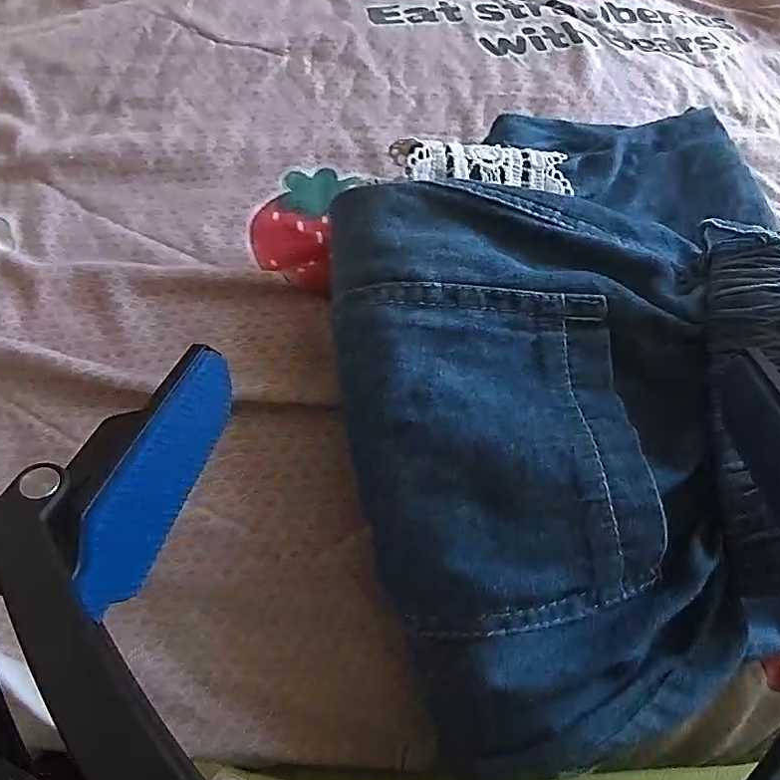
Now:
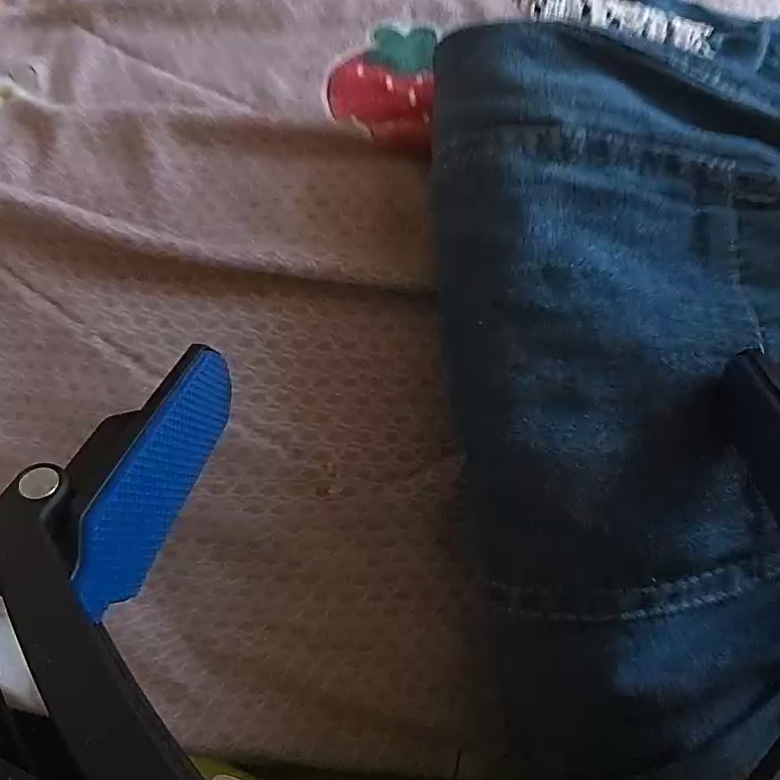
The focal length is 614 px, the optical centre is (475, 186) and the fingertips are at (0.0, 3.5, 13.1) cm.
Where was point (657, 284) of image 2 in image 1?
[500, 395]
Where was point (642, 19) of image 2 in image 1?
[499, 162]
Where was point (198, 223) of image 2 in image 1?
[161, 362]
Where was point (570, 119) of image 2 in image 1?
[430, 272]
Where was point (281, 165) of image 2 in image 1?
[219, 309]
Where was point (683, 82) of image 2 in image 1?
[528, 223]
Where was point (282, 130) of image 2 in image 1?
[216, 280]
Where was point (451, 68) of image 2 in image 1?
[339, 231]
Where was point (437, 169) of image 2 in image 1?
[334, 317]
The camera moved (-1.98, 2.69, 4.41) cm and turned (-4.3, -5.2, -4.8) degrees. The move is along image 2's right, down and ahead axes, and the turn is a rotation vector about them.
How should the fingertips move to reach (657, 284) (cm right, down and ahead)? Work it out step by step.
Same point in image 1: (500, 395)
Lens distortion: small
Corrected for the turn = (500, 395) rotated by (4.3, 5.2, 4.8) degrees = (539, 350)
Parallax in x = 539 - 657 = -118 px
Pixels from centre = 539 - 475 = 64 px
Depth = (focal length * move right - pixels from centre * move ahead) / parallax = (614 * (-1.98) - 64 * 4.41) / (-118) = (-1215.72 - 282.24) / (-118) = -1497.96 / (-118) = 12.7 cm
Right of the camera: about 3.9 cm
Down from the camera: about 2.1 cm
From the fingertips = (right, down, depth) - fingertips = (3.9, 2.1, 12.7) - (0.0, 3.5, 13.1) = (3.9, -1.4, -0.4) cm
Between the fingers? maybe
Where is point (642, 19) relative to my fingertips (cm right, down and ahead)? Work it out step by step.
Same point in image 1: (499, 162)
Lens distortion: too large to triangulate
Estimated depth: about 17.9 cm
Right of the camera: about 5.1 cm
Down from the camera: about -5.1 cm
From the fingertips = (right, down, depth) - fingertips = (5.1, -5.1, 17.9) - (0.0, 3.5, 13.1) = (5.1, -8.6, 4.8) cm
Between the fingers? no
